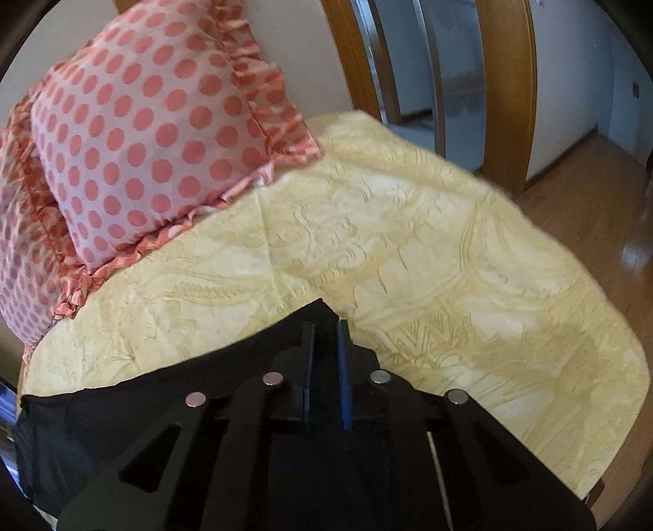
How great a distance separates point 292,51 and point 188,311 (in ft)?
1.552

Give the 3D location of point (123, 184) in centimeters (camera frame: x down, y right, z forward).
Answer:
(-10.0, -24.9, 22.2)

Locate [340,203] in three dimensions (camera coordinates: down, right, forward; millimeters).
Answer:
(-53, 12, 207)

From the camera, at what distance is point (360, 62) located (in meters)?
0.399

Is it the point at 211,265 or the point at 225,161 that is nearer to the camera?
the point at 211,265

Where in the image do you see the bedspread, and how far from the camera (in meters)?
(448, 265), 0.145 meters

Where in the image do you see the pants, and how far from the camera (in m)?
(318,314), 0.148 m

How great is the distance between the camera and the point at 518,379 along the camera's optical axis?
9.3 cm

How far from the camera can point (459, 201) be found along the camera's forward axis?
0.168 meters

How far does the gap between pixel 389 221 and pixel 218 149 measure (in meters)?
0.213

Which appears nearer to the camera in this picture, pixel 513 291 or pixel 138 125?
pixel 513 291

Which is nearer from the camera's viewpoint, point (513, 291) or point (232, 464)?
point (232, 464)

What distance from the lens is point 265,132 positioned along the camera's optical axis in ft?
0.950

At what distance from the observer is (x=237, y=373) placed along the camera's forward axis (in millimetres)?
134

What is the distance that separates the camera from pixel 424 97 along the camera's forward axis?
5.815 ft

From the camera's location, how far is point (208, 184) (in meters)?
0.266

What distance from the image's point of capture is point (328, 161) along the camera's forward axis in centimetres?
25.5

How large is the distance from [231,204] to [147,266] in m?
0.129

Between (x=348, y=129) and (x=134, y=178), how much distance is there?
27.8cm
